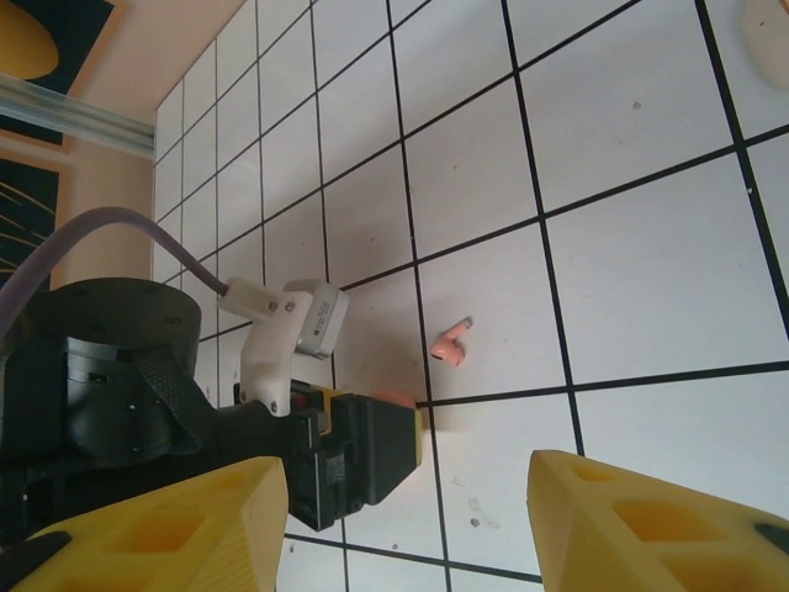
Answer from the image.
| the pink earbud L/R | Right |
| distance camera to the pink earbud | 0.313m |
